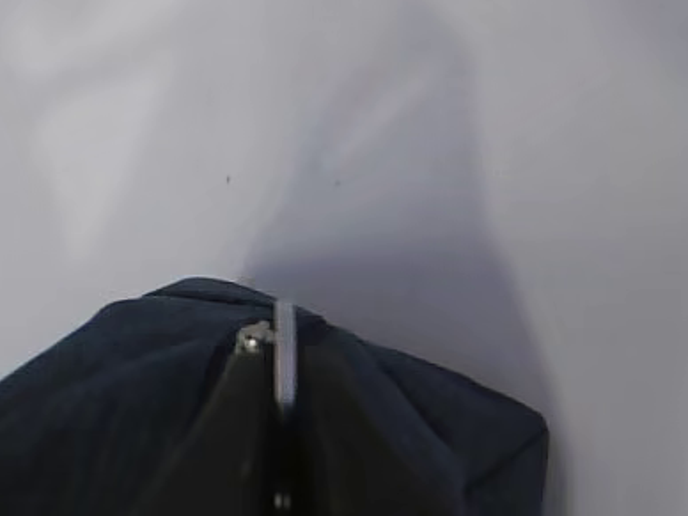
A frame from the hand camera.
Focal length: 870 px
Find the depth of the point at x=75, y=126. 14.3 in
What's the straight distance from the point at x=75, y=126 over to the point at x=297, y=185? 4.2 in
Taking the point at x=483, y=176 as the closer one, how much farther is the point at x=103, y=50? 2.3 in
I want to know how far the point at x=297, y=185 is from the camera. 12.8 in
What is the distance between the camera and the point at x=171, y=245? 13.4 in
